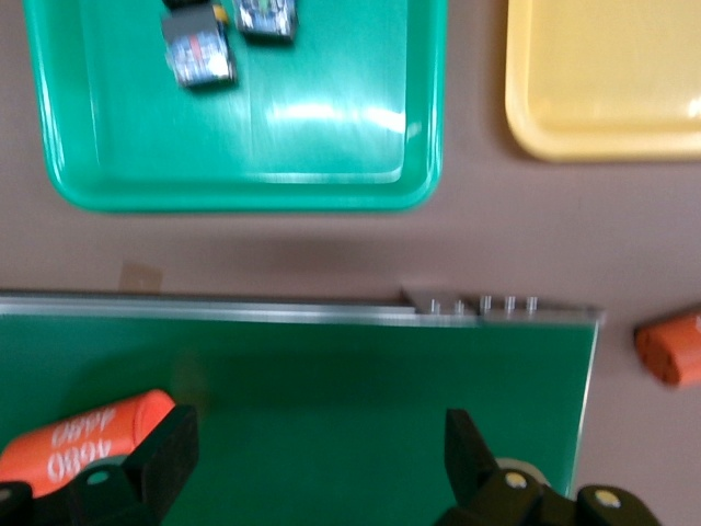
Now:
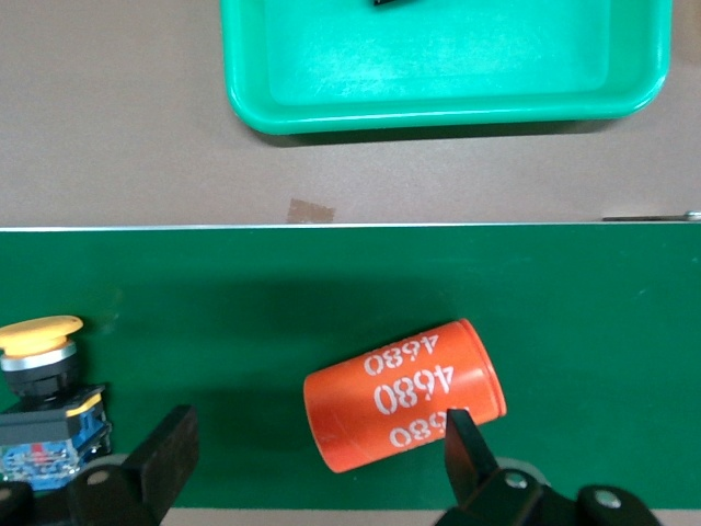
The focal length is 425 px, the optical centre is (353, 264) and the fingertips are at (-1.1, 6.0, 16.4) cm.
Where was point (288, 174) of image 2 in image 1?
[120, 240]
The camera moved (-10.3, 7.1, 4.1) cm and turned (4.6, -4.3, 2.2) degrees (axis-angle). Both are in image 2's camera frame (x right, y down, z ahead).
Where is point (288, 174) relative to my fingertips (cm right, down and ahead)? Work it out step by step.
In image 1: (120, 240)
Lens distortion: small
Corrected for the turn = (120, 240) rotated by (-4.6, 4.3, -2.2) degrees = (160, 282)
Disparity in x = 160 - 288 = -128 px
Pixels from centre = 160 - 353 = -193 px
Depth = (focal length × move right - pixels from centre × move ahead) / disparity = (425 × (-10.3) - (-193) × 4.1) / (-128) = (-4377.5 - (-791.3)) / (-128) = -3586.2 / (-128) = 28.0 cm
Right of the camera = (x - centre x) × depth / focal length = (288 - 353) × 28.0 / 425 = -4.3 cm
Down from the camera = (y - centre y) × depth / focal length = (174 - 264) × 28.0 / 425 = -5.9 cm
Offset = (right, down, depth) - fingertips = (-4.3, -5.9, 28.0) - (-1.1, 6.0, 16.4) = (-3.2, -11.9, 11.6) cm
Between the fingers? no
